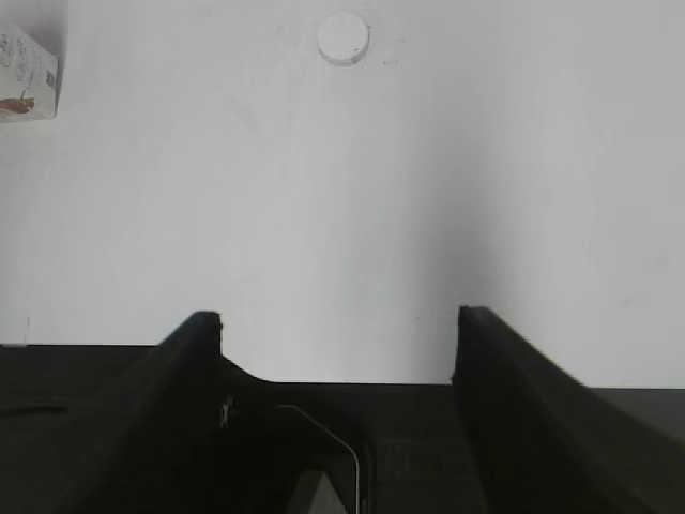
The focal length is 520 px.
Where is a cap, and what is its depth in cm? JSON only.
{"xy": [344, 38], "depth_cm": 39.8}
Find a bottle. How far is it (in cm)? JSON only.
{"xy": [26, 76], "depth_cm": 37.5}
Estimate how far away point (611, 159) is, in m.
0.366
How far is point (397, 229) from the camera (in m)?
0.374
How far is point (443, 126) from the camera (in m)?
0.382
